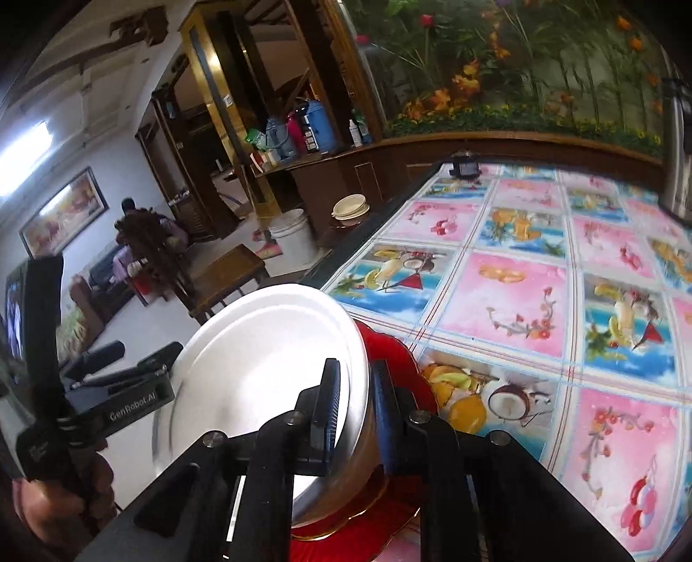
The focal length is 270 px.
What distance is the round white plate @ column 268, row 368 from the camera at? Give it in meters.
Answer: Approx. 0.168 meters
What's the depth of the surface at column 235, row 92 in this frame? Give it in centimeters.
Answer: Approx. 144.2 centimeters
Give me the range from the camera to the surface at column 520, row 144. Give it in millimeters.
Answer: Approx. 881 millimeters
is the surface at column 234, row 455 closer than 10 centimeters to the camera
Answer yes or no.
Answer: Yes
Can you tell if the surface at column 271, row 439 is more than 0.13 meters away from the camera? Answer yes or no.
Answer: No
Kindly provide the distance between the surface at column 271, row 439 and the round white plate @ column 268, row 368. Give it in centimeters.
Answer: Approx. 10.8 centimeters
